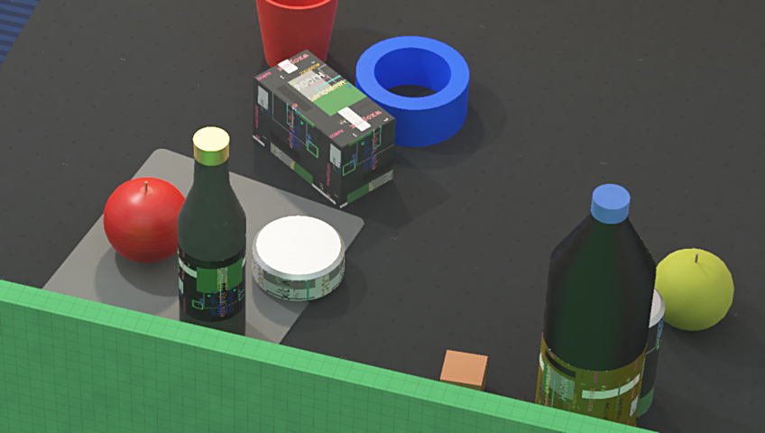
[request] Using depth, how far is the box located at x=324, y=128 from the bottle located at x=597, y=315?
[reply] 1.5 feet
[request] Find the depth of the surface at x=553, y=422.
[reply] 6.8 feet
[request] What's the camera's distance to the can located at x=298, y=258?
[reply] 8.8 feet
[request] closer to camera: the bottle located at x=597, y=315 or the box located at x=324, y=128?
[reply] the bottle
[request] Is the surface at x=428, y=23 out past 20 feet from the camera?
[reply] no
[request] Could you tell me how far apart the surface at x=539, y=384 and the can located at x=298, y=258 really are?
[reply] 1.0 feet
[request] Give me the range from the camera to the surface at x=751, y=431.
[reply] 8.5 feet
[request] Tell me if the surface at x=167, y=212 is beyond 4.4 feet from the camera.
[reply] yes
